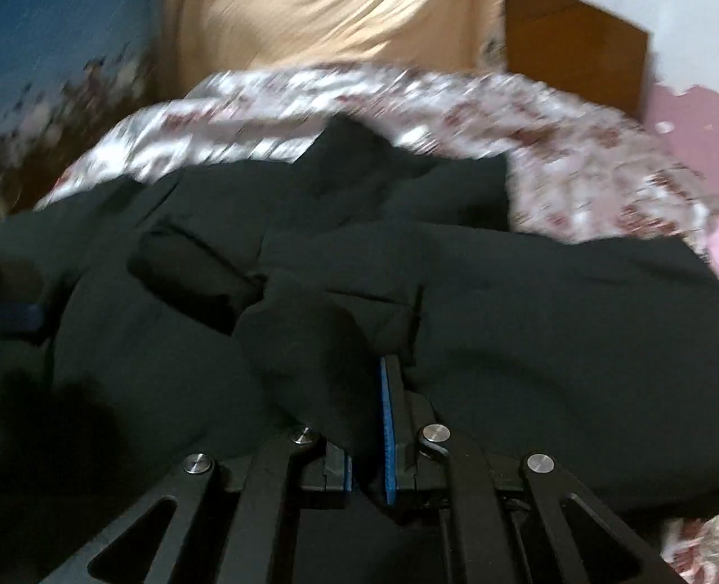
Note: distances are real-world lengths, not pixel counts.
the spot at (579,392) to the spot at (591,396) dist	7mm
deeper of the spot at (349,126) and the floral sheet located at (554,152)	the floral sheet located at (554,152)
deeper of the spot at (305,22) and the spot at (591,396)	the spot at (305,22)
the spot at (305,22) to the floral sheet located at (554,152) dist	862mm
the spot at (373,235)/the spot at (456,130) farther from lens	the spot at (456,130)
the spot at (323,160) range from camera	324mm
